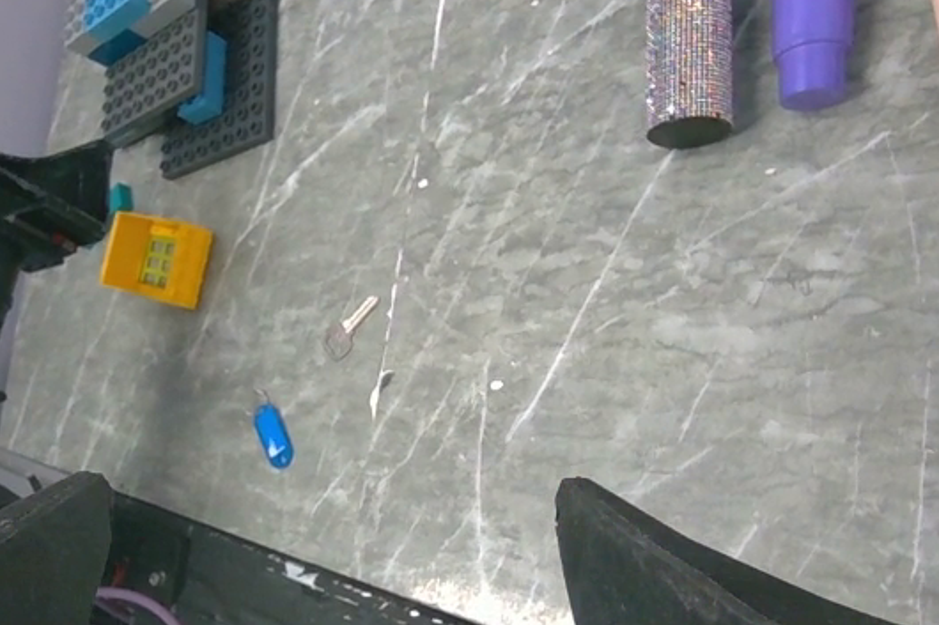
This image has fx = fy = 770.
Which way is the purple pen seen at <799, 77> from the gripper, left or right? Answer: The purple pen seen at <799, 77>? right.
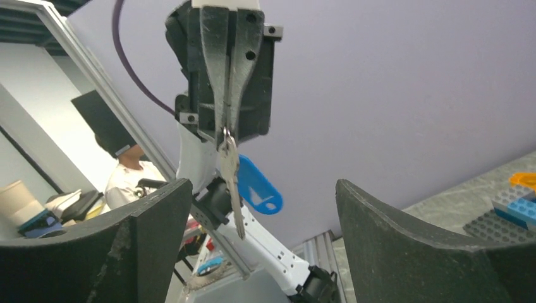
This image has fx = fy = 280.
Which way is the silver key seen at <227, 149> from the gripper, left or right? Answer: The silver key seen at <227, 149>? left.
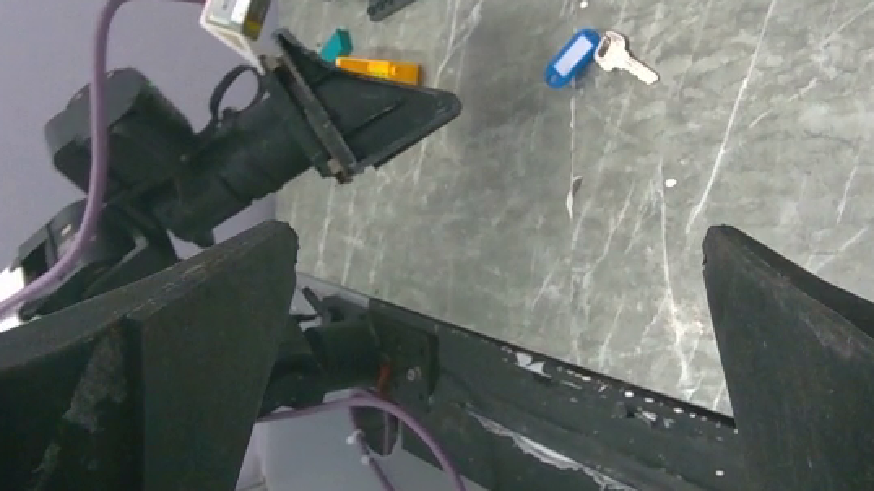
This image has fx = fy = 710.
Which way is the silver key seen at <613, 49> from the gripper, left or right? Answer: The silver key seen at <613, 49>? right.
